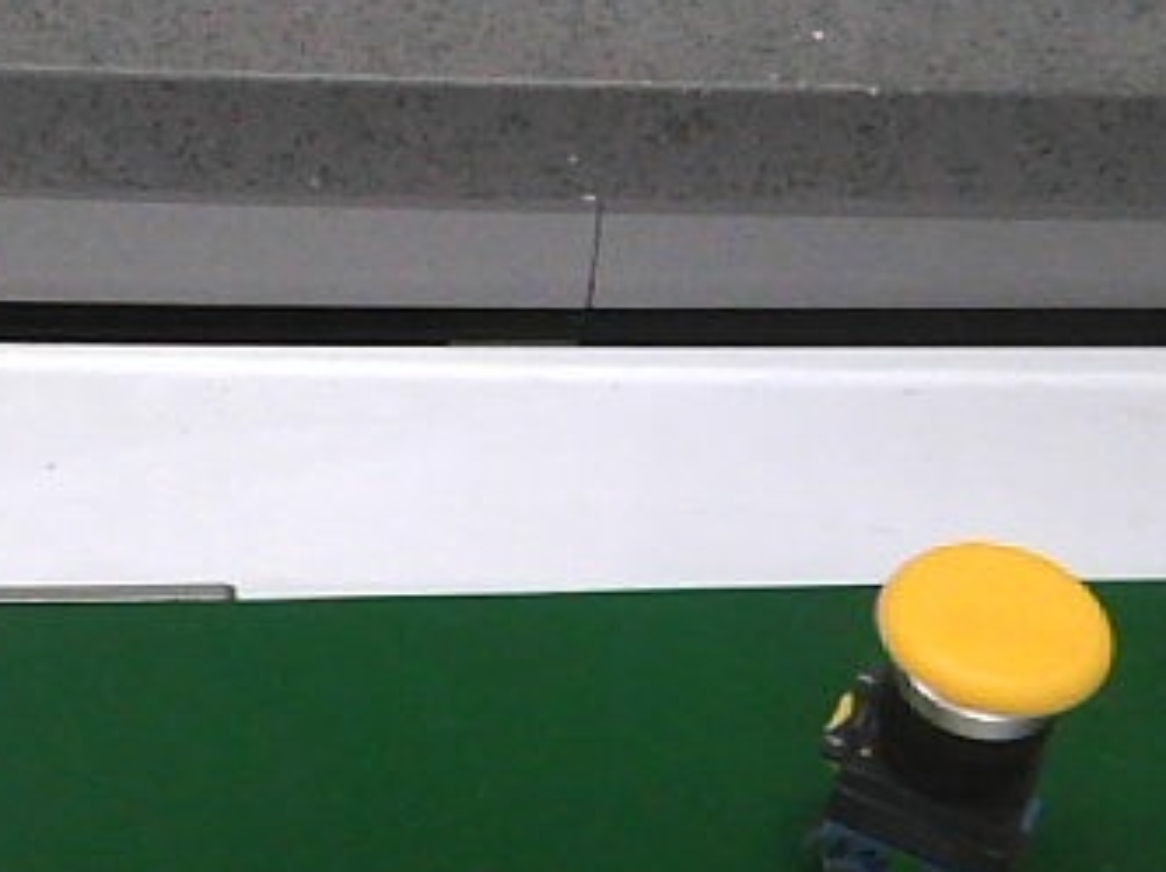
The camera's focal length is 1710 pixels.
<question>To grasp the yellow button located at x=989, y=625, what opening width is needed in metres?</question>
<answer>0.039 m</answer>
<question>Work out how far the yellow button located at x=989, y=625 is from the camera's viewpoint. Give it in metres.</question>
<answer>0.297 m</answer>
